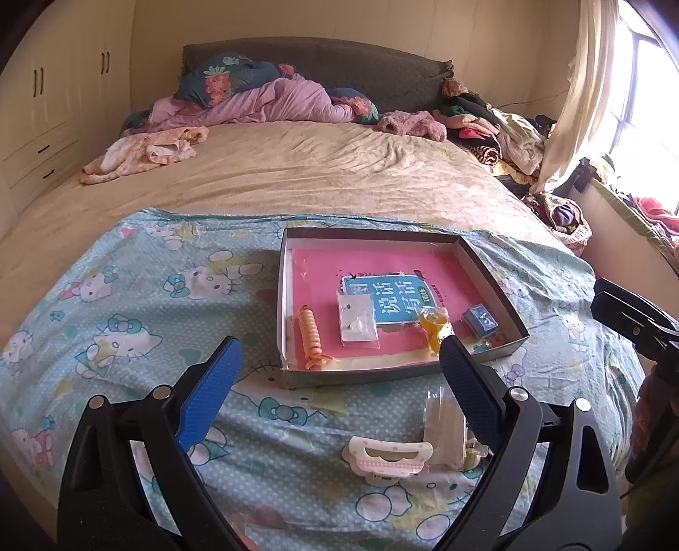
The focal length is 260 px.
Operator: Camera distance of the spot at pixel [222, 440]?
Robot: Its depth is about 17.6 centimetres.
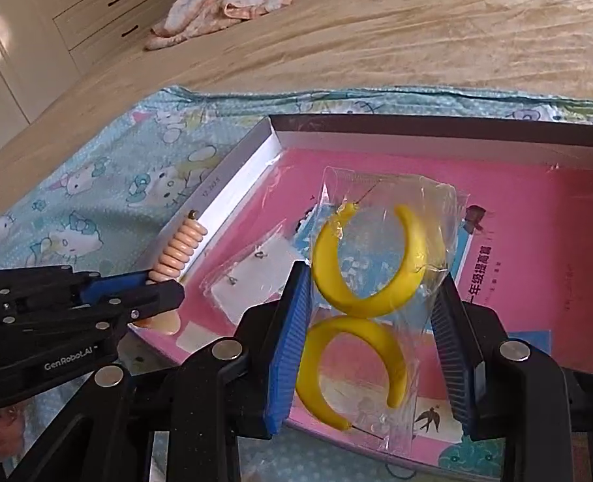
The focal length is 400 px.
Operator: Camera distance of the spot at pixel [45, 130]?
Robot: Its depth is about 83.8 centimetres.
